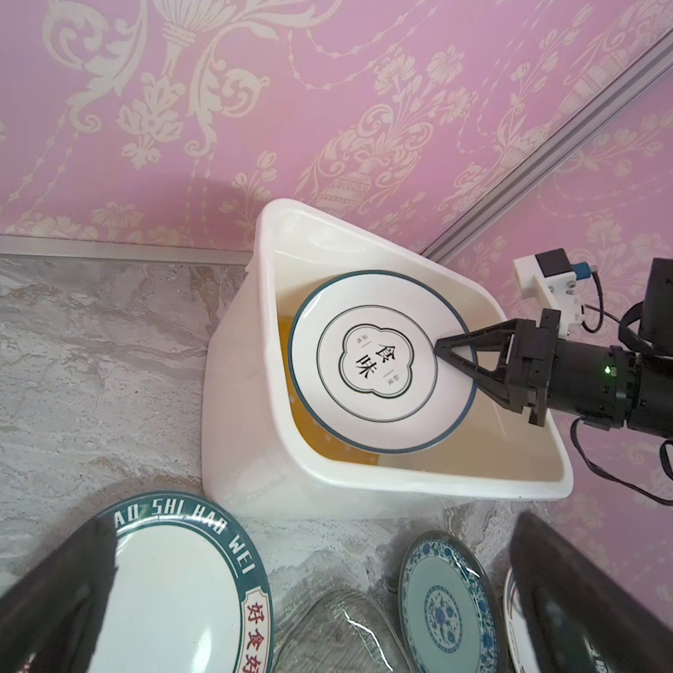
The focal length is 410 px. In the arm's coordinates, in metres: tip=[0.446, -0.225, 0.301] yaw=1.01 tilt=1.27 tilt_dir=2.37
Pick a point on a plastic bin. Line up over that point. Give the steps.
Plastic bin: at (501, 457)
Spot straight below the gripper: (77, 639)
Error right in the picture ≈ 0.348 m
Error up in the picture ≈ 0.151 m
Picture right, in the arm's axes = (cos(yaw), sin(yaw)) = (cos(1.01), sin(1.01)) = (0.532, 0.847)
Picture up, in the arm's axes = (-sin(yaw), cos(yaw)) = (-0.847, 0.532)
Move = error right · picture right + error up · picture up = 0.348 · (0.532, 0.847) + 0.151 · (-0.847, 0.532) = (0.057, 0.375) m
Goal = tip + move = (0.446, -0.225) + (0.057, 0.375) = (0.503, 0.150) m
Length of the move = √(0.057² + 0.375²) = 0.379 m
Lined up already (within 0.02 m)? 0.379 ≥ 0.02, so no
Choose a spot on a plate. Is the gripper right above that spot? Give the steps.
Plate: at (388, 399)
Spot straight below the gripper: (77, 639)
Error right in the picture ≈ 0.187 m
Error up in the picture ≈ 0.166 m
Picture right, in the arm's axes = (cos(yaw), sin(yaw)) = (cos(1.01), sin(1.01)) = (0.532, 0.847)
Picture up, in the arm's axes = (-sin(yaw), cos(yaw)) = (-0.847, 0.532)
Move = error right · picture right + error up · picture up = 0.187 · (0.532, 0.847) + 0.166 · (-0.847, 0.532) = (-0.041, 0.247) m
Goal = tip + move = (0.446, -0.225) + (-0.041, 0.247) = (0.405, 0.022) m
Length of the move = √((-0.041)² + 0.247²) = 0.250 m
Lined up (within 0.02 m)? 0.250 ≥ 0.02, so no
